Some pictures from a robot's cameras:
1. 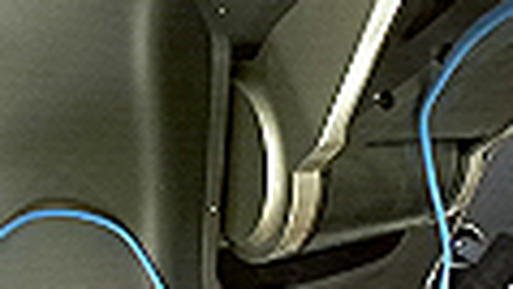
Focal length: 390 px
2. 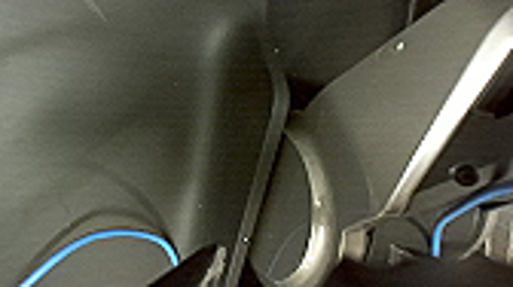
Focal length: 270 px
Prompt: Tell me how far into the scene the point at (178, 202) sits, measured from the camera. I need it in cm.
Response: about 19 centimeters

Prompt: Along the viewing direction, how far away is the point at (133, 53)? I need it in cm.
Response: about 15 centimeters

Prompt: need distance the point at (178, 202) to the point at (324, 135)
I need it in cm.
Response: about 11 centimeters

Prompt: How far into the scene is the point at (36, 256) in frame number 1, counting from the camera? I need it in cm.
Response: about 22 centimeters

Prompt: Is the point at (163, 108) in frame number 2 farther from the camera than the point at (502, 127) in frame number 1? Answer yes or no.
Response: no

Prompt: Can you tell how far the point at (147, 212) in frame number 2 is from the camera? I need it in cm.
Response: about 18 centimeters

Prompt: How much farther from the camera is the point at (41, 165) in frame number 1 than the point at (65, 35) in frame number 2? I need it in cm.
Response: 8 centimeters

